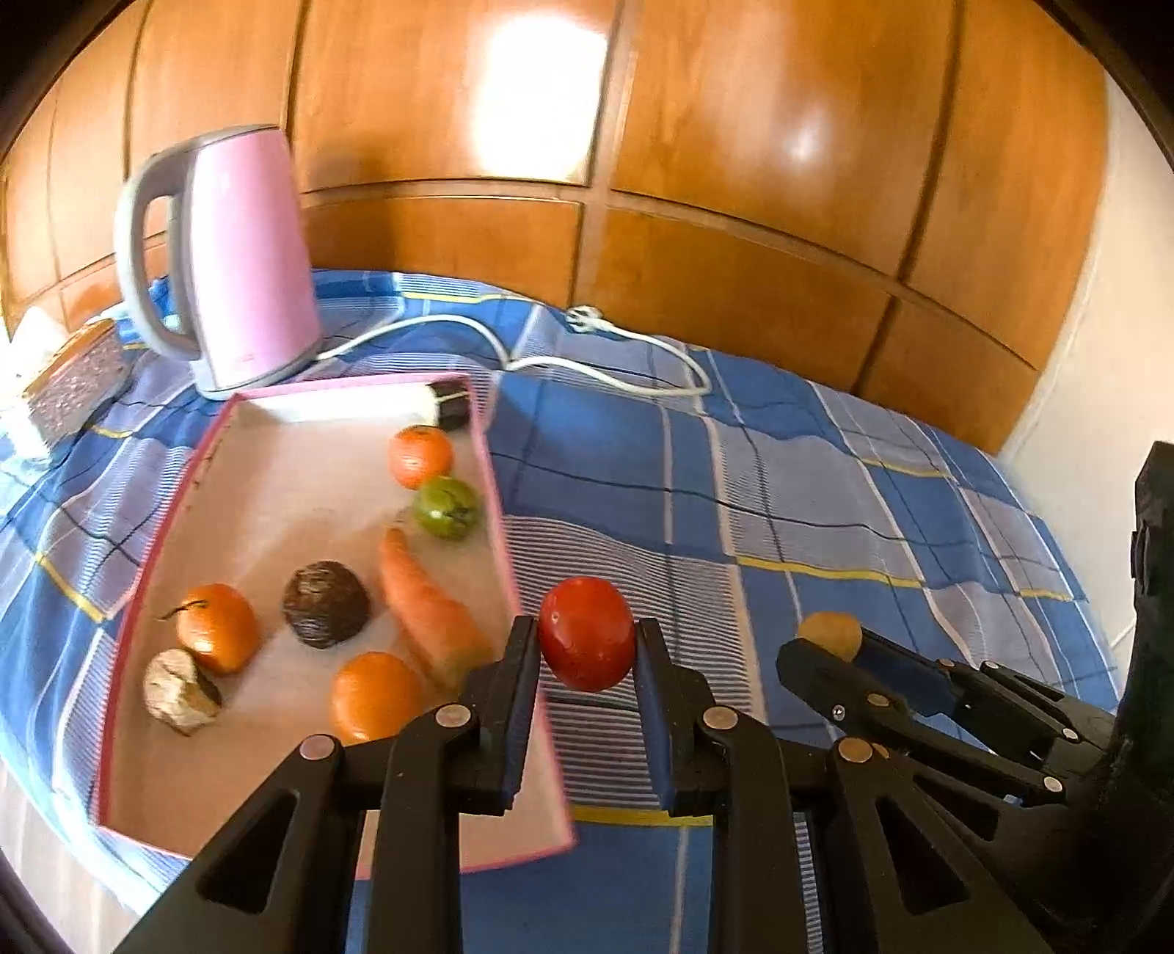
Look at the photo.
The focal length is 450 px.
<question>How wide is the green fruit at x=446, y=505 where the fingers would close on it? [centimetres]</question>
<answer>The green fruit at x=446, y=505: about 3.4 centimetres.</answer>
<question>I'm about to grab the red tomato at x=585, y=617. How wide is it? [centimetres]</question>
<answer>2.4 centimetres or so.</answer>
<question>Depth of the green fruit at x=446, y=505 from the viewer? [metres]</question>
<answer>Around 0.210 metres.</answer>
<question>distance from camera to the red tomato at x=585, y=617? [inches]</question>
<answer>I'd estimate 4.3 inches.</answer>
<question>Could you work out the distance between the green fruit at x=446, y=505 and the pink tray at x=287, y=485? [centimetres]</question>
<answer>11.8 centimetres or so.</answer>
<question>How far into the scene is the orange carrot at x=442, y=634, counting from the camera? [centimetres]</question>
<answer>The depth is 15.9 centimetres.</answer>
